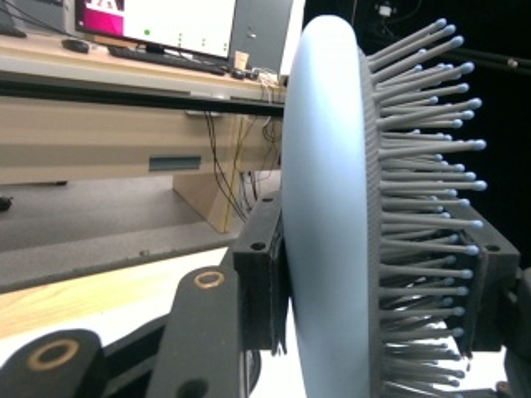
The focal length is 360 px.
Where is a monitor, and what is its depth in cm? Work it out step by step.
Location: (181, 25)
Edge pixels: (80, 29), (231, 29)
Size in pixels = 231 - 80 = 151 px
True size ~ 59.6 cm
Distance from the camera = focal length * true size / size in pixels = 360 * 59.6 / 151 = 142.1 cm
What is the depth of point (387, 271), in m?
0.083
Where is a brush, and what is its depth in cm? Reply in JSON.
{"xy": [389, 352], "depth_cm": 8.4}
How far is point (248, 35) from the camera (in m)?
5.323
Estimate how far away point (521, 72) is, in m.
1.018
